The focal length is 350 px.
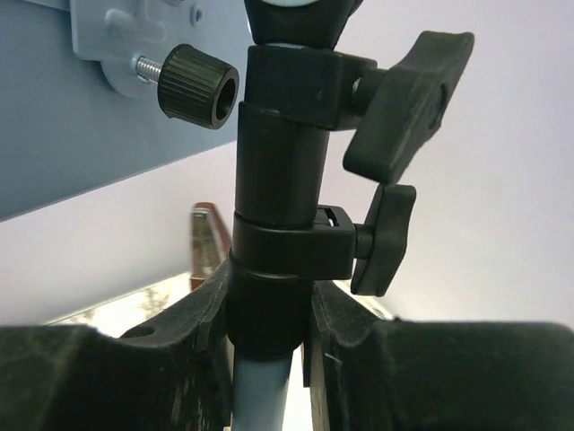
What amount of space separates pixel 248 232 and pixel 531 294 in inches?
16.78

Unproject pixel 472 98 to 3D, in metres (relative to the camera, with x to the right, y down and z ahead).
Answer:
(0.207, -0.136, 0.395)

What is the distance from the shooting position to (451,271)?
1.631 feet

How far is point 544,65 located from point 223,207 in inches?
25.43

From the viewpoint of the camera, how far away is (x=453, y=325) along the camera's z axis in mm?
33

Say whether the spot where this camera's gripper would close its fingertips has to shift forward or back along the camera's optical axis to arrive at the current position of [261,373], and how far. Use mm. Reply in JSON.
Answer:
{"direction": "back", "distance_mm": 36}

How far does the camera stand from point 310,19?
0.258 ft

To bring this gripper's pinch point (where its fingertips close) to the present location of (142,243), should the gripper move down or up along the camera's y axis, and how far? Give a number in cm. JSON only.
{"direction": "down", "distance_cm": 3.6}

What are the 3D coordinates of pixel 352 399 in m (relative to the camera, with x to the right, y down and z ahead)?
(0.009, 0.026, 0.050)

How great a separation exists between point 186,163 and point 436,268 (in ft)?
1.705

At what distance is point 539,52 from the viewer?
0.324 metres

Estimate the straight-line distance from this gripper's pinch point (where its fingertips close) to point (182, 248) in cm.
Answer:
70.9

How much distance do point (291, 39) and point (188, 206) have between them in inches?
28.78

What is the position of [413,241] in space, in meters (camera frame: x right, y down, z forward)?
(0.193, 0.036, 0.550)

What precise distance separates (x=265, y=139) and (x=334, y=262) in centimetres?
4.2

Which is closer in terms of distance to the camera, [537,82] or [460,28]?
[537,82]

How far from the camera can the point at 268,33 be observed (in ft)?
0.269

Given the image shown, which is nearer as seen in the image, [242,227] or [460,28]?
[242,227]

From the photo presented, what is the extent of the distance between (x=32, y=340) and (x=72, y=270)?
80.6 cm

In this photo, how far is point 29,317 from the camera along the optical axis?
711 mm

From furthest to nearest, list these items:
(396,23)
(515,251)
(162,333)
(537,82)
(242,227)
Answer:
(396,23)
(515,251)
(537,82)
(242,227)
(162,333)

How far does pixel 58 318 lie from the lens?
71.4cm

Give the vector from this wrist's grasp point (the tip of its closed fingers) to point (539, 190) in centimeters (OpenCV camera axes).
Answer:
(26.4, -4.8, 21.0)

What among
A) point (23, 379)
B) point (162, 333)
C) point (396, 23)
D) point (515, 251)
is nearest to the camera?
point (23, 379)

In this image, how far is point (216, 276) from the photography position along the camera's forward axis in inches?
4.63

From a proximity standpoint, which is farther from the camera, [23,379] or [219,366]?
[219,366]

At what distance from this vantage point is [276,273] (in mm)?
99
